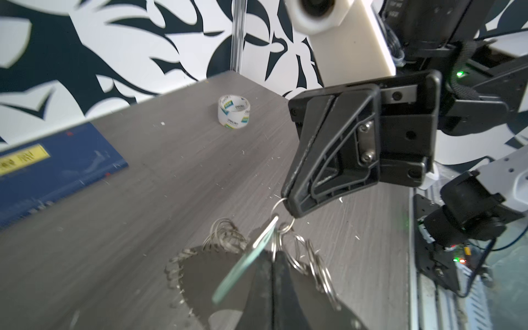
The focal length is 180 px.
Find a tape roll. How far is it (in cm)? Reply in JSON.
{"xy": [233, 106], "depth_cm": 52.3}
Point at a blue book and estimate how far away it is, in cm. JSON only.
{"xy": [52, 166], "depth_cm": 30.9}
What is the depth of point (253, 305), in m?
0.06
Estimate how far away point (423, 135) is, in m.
0.12
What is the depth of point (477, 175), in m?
0.31
